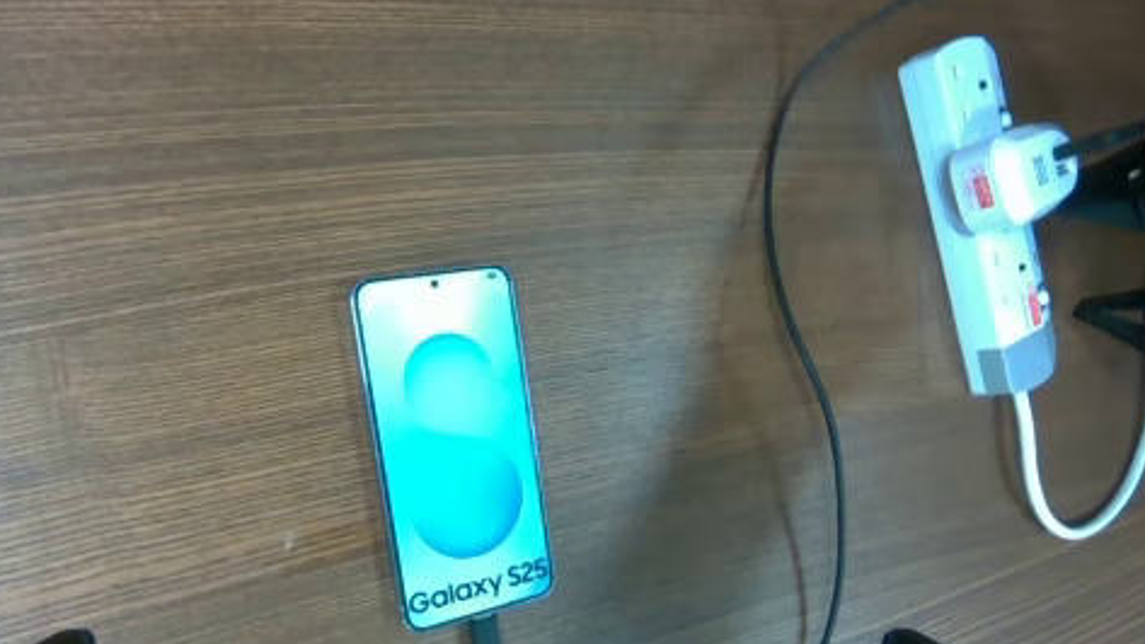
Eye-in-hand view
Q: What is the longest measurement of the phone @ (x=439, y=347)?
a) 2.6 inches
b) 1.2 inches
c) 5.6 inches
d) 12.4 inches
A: c)
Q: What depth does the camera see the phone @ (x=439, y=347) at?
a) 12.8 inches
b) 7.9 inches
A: a)
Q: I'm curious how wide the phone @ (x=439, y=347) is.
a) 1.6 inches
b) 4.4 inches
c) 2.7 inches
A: c)
